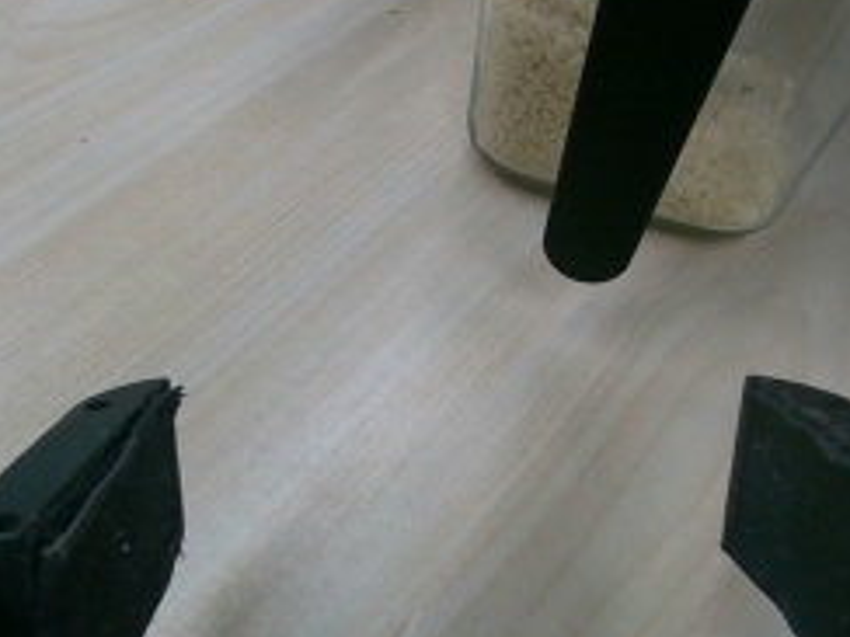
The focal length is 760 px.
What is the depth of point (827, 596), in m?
0.077
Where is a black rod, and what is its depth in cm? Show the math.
Location: (635, 106)
Edges: (582, 74), (693, 124)
Span in pixels = √((693 − 582)² + (124 − 74)²) = 122 px
True span ≈ 1.7 cm
Depth = focal length × true span ÷ span in pixels = 760 × 1.7 ÷ 122 = 10.6 cm
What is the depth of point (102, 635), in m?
0.073
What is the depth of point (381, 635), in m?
0.117
